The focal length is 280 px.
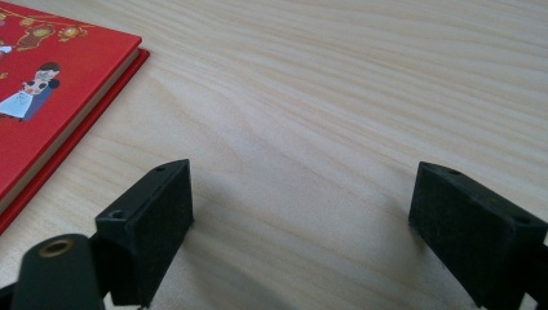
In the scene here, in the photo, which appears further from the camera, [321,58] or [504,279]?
[321,58]

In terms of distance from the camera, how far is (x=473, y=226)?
65mm

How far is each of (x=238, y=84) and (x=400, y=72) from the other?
7.9 cm

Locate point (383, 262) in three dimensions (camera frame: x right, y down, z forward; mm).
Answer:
(37, 37, 94)

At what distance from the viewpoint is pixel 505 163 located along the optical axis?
113 mm

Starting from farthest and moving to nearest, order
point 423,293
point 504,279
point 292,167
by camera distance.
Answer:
point 292,167 → point 423,293 → point 504,279

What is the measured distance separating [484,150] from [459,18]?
8.8 cm

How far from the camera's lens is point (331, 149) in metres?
0.116

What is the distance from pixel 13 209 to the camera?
100 millimetres

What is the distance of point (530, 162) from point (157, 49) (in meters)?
0.177

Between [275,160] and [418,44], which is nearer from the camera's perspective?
[275,160]

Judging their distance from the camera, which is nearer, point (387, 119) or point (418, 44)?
point (387, 119)

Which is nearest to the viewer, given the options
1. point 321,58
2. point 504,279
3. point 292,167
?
point 504,279

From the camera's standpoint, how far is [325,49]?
145 mm

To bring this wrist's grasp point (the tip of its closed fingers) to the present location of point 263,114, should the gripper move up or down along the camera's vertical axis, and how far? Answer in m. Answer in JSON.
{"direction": "up", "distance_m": 0.025}

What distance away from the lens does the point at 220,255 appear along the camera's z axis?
0.096m

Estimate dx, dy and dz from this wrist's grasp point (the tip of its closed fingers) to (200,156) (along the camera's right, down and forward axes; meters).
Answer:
(-0.038, -0.006, 0.002)

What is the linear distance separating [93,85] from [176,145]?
0.044m

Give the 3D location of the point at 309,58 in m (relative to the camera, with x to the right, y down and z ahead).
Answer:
(0.018, -0.048, 0.142)

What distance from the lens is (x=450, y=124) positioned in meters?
0.122

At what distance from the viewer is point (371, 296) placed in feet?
0.293

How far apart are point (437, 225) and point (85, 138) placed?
0.134 meters

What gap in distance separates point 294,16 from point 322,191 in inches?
4.17

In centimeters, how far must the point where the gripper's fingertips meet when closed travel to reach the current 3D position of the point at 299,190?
0.9

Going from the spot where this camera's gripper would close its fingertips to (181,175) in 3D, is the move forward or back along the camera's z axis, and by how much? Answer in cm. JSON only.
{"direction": "back", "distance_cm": 3.3}

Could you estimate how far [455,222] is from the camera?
0.231 ft

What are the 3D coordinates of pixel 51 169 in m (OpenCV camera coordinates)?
(-0.087, 0.006, 0.109)
